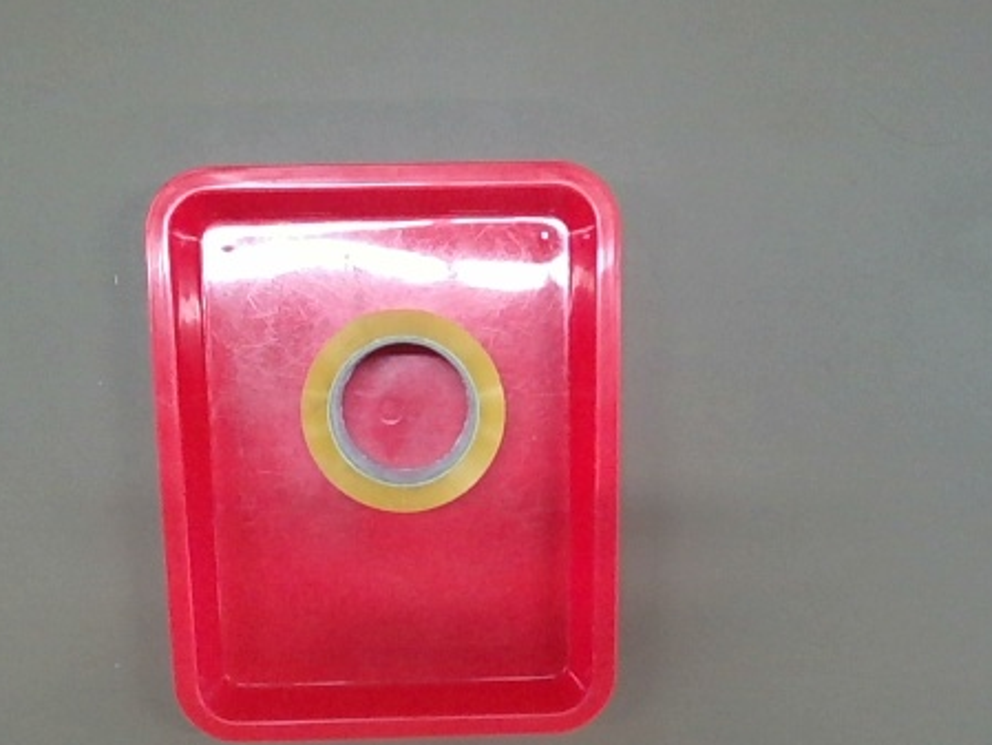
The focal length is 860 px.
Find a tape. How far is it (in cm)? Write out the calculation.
Position in the image: (400, 489)
Endpoints: (303, 411), (504, 411)
Size in pixels = 504 - 303 = 201 px
Physical size: about 11.0 cm
Depth = focal length * physical size / size in pixels = 860 * 11.0 / 201 = 47.1 cm
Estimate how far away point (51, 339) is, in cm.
50.8
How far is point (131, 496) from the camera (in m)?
0.522
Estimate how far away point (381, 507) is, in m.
0.473
